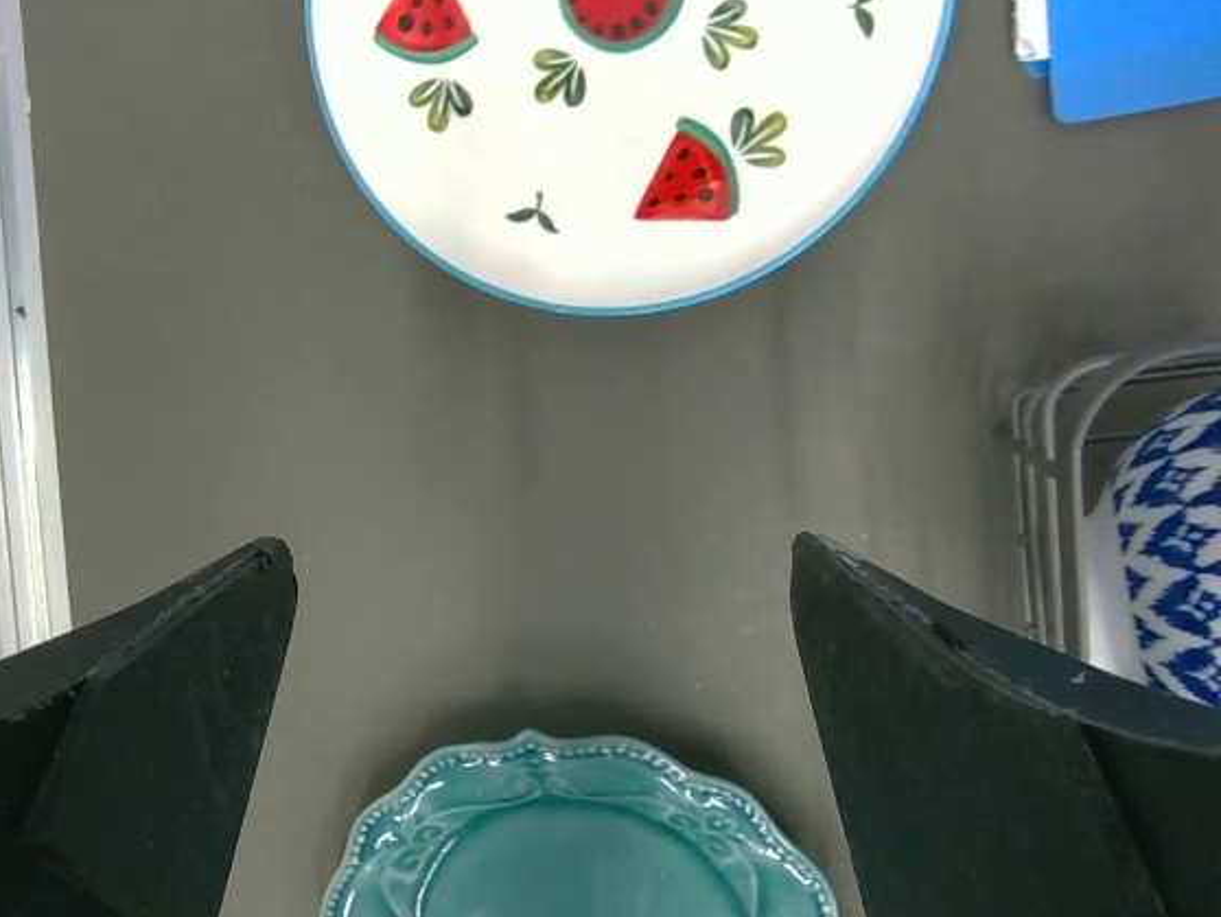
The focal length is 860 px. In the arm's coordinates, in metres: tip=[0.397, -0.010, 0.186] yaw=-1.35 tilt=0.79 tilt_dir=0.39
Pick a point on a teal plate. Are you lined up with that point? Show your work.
Teal plate: at (532, 852)
Where the gripper would land, going straight down: (620, 458)
Offset right in the picture: about -0.033 m
Offset up in the picture: about -0.156 m
Picture right, in the arm's axes = (cos(yaw), sin(yaw)) = (cos(-1.35), sin(-1.35)) = (0.219, -0.976)
Picture up, in the arm's axes = (-sin(yaw), cos(yaw)) = (0.976, 0.219)
Move = offset right * picture right + offset up * picture up = -0.033 * (0.219, -0.976) + (-0.156) * (0.976, 0.219) = (-0.159, -0.002) m
New position = tip + move = (0.397, -0.010) + (-0.159, -0.002) = (0.238, -0.012) m
Distance to move = sqrt((-0.159)^2 + (-0.002)^2) = 0.159 m
Lined up (within 0.02 m)? 0.159 >= 0.02, so no
